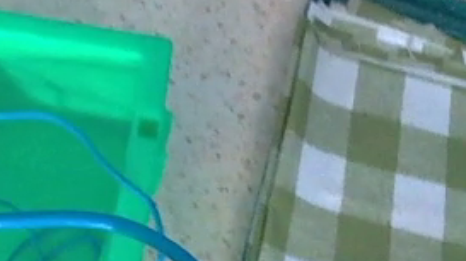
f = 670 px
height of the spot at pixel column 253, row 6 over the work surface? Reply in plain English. Its height is 0.0 cm.
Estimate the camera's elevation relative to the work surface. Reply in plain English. The camera is at 28.8 cm.
